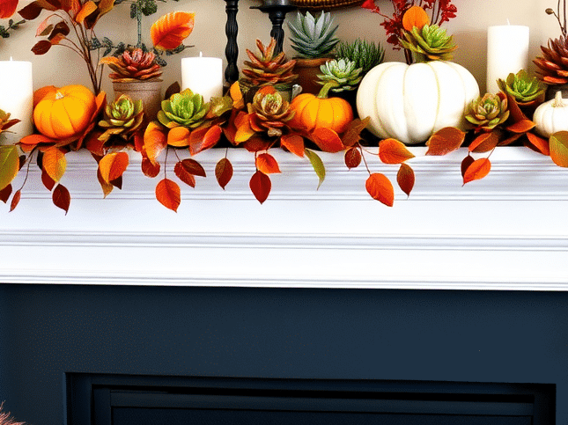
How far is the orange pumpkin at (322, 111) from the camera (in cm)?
221.9
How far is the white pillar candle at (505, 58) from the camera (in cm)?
224.2
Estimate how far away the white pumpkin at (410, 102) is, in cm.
218.8
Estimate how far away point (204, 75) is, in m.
2.295
